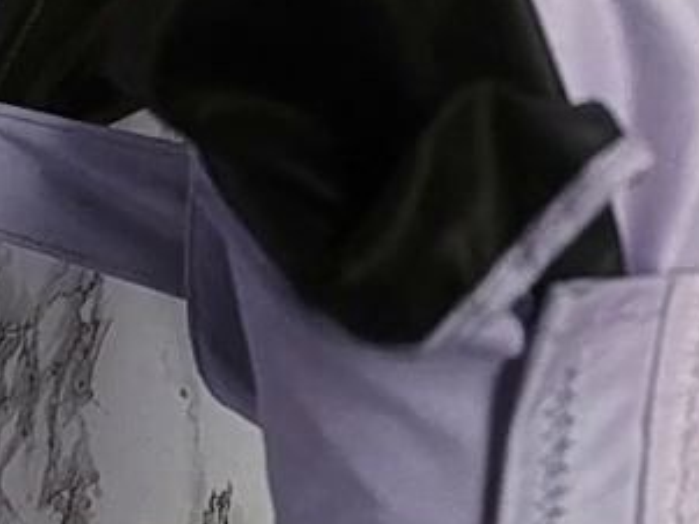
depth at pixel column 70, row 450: 16.6in
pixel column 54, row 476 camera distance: 16.5in
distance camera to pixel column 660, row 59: 2.9in
